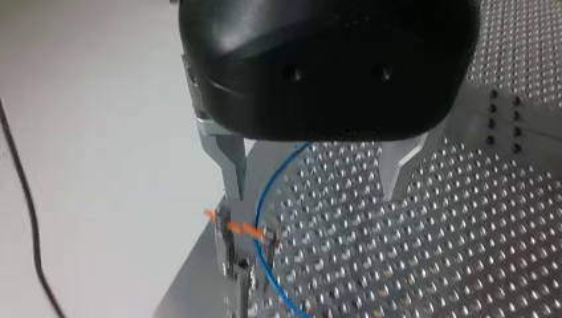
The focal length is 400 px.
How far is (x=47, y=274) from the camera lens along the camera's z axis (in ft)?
1.159

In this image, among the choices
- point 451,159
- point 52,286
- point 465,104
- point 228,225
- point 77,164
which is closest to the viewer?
point 228,225

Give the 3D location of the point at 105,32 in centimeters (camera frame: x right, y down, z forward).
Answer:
(-26.2, -20.3, 58.9)

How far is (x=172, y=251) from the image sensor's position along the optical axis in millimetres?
376

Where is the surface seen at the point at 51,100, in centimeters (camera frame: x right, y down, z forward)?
(-28.7, -8.8, 49.5)

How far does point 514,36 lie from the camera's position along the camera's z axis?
636 millimetres

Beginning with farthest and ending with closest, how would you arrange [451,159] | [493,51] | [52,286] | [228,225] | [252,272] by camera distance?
[493,51] → [451,159] → [52,286] → [252,272] → [228,225]

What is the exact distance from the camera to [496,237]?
0.402 meters

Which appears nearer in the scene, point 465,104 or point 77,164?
point 77,164

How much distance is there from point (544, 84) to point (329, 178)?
36.6 cm

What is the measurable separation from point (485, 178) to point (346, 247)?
19.0 cm

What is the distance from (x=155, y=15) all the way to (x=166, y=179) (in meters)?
0.329

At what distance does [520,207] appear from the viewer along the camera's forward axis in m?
0.427

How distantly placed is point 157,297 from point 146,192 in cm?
11.7

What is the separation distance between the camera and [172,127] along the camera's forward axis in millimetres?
480

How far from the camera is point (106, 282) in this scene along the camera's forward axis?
1.151 ft

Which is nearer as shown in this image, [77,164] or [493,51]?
[77,164]

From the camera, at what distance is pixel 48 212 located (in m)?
0.393

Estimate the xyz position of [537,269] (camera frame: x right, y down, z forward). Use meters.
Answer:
(0.239, 0.093, 0.383)

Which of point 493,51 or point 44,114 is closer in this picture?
point 44,114

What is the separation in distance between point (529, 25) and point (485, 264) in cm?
47.9

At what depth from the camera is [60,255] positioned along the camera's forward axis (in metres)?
0.366

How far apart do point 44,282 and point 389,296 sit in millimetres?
279
